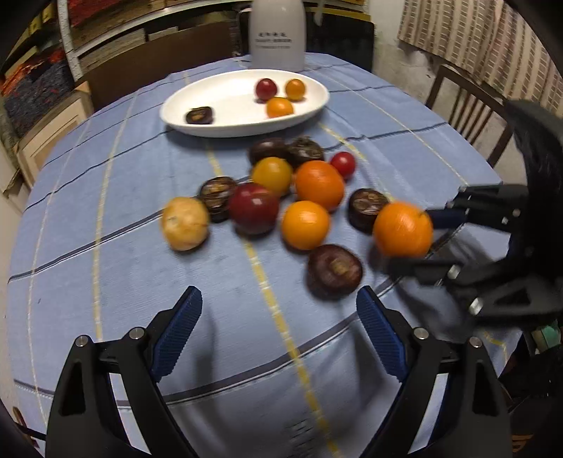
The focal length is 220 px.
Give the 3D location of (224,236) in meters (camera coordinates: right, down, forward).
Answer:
(-0.046, 0.004, 0.179)

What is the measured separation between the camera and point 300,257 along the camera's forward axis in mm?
167

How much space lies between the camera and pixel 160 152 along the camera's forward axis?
0.815 feet

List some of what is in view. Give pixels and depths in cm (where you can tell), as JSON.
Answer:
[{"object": "red apple", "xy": [253, 208], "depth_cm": 15.4}, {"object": "grey-white jug", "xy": [276, 33]}, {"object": "wooden chair", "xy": [468, 105]}, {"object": "white oval plate", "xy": [225, 119], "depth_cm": 27.4}, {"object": "pale yellow fruit", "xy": [185, 223], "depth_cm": 14.9}, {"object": "small red tomato", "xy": [343, 163], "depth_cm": 19.7}]

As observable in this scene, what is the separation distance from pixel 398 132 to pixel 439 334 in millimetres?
288

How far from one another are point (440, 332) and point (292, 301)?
0.126 m

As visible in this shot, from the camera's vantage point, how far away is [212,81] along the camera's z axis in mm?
330

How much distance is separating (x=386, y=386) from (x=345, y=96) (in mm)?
441

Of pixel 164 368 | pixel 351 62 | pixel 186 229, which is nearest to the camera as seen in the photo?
pixel 164 368

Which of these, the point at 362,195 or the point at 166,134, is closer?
the point at 362,195

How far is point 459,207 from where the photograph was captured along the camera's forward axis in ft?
0.417

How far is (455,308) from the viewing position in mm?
131

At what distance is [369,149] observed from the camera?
240 millimetres

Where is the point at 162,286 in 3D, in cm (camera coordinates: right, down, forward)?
(-9.3, 4.4, 15.3)

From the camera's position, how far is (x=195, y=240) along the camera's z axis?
15.5cm

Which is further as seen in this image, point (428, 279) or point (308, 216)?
point (308, 216)

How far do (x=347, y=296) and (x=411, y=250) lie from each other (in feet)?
0.185

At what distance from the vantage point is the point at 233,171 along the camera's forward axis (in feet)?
0.727
